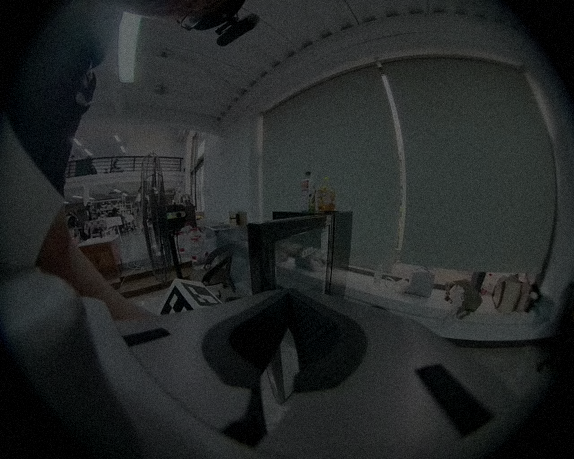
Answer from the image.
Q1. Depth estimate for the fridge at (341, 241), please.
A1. Around 2.2 ft

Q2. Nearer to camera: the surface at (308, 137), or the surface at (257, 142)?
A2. The surface at (308, 137)

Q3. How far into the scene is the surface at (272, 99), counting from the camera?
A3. Around 4.9 ft

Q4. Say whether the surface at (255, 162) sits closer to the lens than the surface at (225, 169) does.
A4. Yep

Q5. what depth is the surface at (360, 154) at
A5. Around 3.5 ft

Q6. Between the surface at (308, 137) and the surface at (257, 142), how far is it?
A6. Around 2.9 ft

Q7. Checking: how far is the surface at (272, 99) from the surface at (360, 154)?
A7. Around 4.9 ft

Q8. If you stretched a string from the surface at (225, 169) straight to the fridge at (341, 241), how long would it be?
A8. Around 8.2 ft

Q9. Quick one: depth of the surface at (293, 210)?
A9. Around 5.5 ft

